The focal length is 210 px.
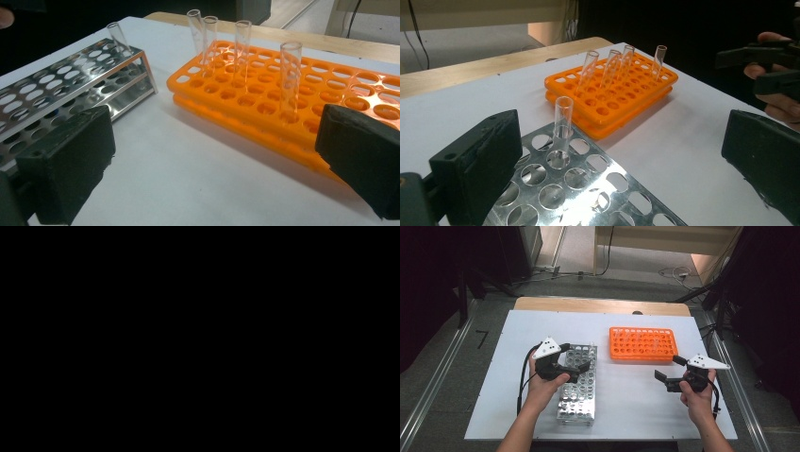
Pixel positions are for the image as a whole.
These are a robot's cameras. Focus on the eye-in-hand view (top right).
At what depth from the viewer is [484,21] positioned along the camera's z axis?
4.532 feet

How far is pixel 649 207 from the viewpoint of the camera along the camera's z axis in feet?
0.527

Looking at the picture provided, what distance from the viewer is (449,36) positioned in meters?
1.863

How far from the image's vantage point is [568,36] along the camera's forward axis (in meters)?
1.800

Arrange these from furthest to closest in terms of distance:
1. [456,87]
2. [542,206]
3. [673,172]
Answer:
[456,87]
[673,172]
[542,206]

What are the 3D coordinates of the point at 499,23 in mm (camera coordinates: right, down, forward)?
(-722, -643, 1464)

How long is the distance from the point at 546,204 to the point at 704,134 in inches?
12.20

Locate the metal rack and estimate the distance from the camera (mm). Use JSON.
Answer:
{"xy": [589, 187], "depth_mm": 158}

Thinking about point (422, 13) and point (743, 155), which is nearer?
point (743, 155)

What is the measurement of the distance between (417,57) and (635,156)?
4.996ft

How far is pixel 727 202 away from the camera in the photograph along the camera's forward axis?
25.9 centimetres

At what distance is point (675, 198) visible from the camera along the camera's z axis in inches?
9.80

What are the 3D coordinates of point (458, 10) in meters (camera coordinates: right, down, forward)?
(-0.864, -0.629, 1.246)

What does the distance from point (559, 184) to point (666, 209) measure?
3.31 inches

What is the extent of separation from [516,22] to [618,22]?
0.779m

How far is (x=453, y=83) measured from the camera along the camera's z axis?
0.363 meters

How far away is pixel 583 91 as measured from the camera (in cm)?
29.7

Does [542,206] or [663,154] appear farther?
[663,154]
